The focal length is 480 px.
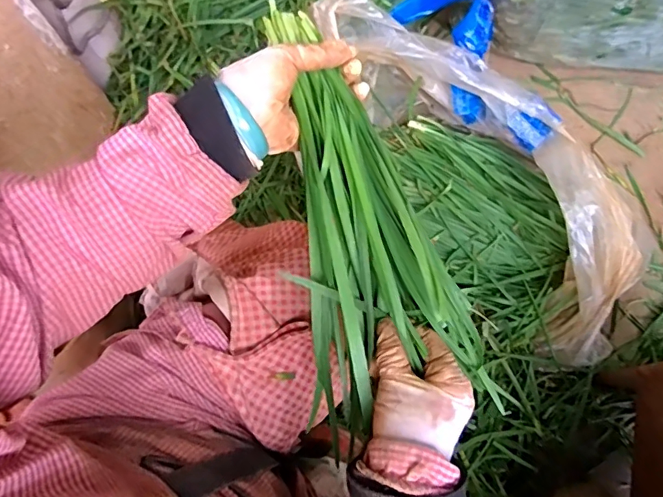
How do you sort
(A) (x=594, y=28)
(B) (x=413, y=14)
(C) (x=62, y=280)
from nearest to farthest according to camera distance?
(C) (x=62, y=280) < (A) (x=594, y=28) < (B) (x=413, y=14)

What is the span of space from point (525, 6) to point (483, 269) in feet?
1.437

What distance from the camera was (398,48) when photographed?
27.83 inches

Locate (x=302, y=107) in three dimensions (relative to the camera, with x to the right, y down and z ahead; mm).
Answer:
(-21, -103, 354)

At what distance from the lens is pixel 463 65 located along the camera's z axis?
74.8 cm

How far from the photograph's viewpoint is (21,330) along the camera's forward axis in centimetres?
28.8

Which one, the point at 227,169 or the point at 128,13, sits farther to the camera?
the point at 128,13

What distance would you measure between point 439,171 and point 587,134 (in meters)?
0.322

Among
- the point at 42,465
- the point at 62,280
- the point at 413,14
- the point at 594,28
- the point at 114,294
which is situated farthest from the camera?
the point at 413,14

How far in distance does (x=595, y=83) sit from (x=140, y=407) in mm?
963

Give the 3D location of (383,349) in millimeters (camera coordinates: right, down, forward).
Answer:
(37, 71, 332)

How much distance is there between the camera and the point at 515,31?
0.840m

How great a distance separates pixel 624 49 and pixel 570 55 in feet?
0.285

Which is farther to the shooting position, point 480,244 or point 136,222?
point 480,244

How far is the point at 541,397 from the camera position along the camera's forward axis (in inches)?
28.72

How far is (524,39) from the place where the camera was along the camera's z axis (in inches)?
33.21

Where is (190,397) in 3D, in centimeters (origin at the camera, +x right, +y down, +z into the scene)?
(-12.4, 13.4, 43.7)

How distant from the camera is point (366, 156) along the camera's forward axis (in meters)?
0.345

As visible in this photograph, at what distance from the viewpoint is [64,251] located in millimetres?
310

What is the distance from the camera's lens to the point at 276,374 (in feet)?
1.471

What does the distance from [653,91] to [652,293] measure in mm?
416

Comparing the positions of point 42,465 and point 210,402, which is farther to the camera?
point 210,402

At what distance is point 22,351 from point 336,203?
0.212 meters
